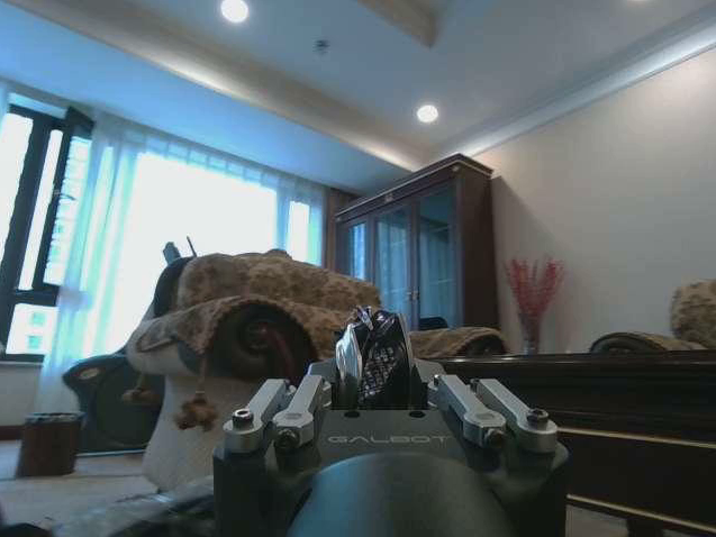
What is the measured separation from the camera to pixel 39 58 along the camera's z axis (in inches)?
107.23

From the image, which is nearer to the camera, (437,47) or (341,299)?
(341,299)

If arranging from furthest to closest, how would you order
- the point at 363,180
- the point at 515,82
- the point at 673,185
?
the point at 363,180
the point at 515,82
the point at 673,185

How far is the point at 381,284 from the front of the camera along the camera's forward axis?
3725mm

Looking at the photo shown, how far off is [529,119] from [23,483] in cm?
363.7

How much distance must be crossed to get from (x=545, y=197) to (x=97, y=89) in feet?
10.537

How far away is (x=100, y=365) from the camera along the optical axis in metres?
2.328

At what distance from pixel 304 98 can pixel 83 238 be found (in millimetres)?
1911

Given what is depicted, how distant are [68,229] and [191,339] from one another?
2702 mm

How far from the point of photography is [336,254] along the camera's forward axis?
434.2 centimetres

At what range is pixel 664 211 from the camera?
248.1 centimetres

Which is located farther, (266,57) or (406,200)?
(406,200)

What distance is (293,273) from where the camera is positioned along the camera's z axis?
1.934 m

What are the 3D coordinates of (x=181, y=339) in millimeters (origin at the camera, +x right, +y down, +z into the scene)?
(-448, 181, 1107)

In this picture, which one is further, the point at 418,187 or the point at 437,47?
the point at 418,187

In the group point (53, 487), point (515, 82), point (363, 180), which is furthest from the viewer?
point (363, 180)

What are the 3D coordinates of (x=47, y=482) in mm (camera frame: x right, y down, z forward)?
(-1271, 878, 1763)

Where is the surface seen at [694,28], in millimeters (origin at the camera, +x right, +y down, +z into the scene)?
(1917, -1372, 2530)

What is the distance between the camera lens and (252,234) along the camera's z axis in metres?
4.007

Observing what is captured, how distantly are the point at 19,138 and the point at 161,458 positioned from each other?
111.56 inches

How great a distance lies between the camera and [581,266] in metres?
2.794

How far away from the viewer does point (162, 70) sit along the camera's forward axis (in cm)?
274.9

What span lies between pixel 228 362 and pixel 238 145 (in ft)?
9.963
